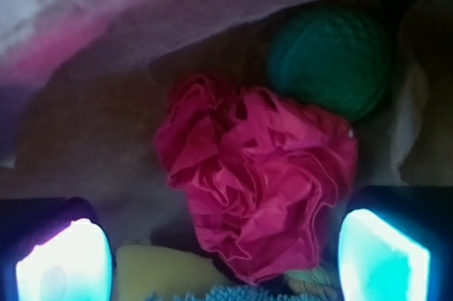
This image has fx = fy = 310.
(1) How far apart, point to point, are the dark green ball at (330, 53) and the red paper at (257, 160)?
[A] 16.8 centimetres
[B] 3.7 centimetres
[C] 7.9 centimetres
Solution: B
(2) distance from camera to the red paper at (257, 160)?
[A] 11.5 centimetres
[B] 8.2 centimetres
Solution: B
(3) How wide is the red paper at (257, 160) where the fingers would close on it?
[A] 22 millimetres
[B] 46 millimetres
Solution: B
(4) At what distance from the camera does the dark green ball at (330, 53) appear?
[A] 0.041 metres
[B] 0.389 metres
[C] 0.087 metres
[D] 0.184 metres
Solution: C
